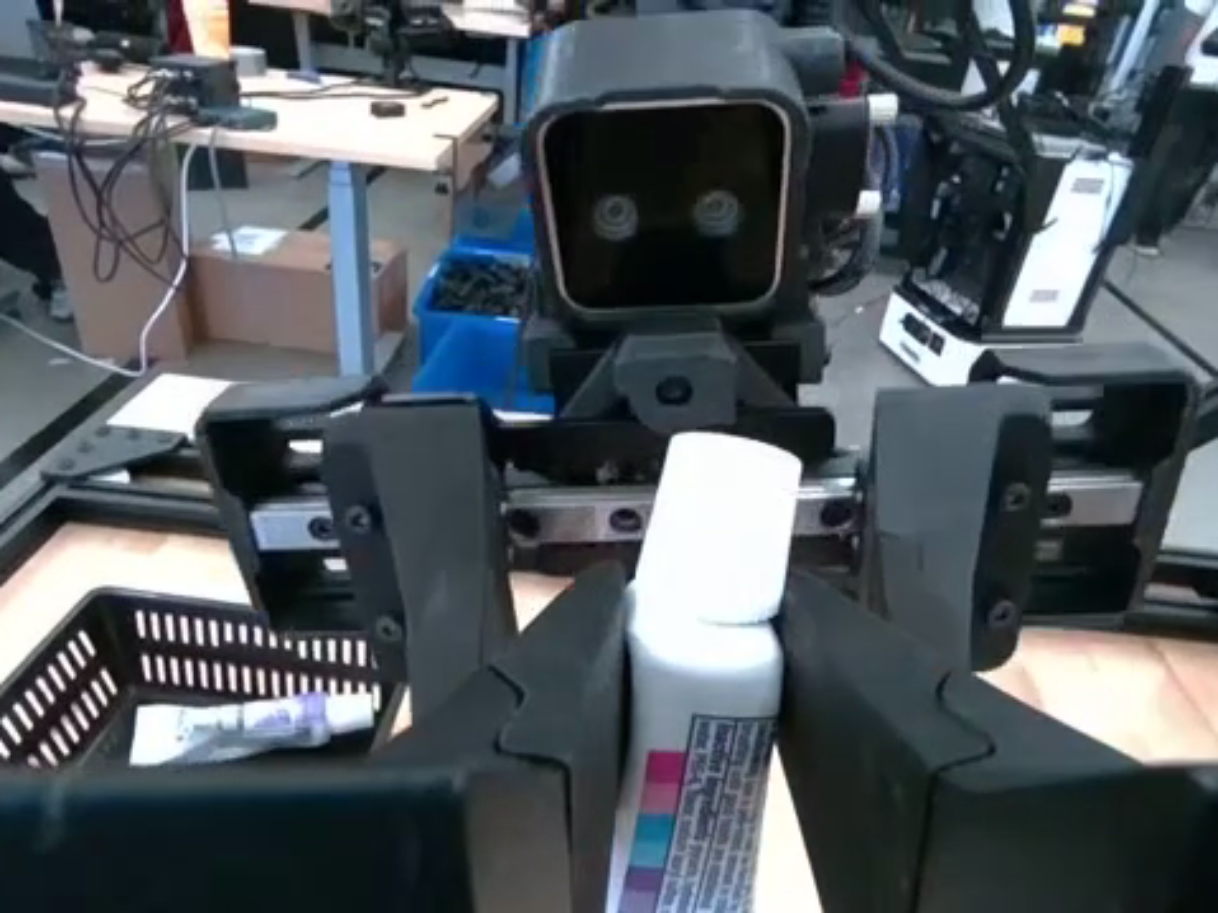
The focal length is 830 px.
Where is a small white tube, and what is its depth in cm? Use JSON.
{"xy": [697, 687], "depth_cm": 8.6}
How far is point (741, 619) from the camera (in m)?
0.09
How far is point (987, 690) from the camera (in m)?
0.07
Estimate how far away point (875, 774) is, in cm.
6.8
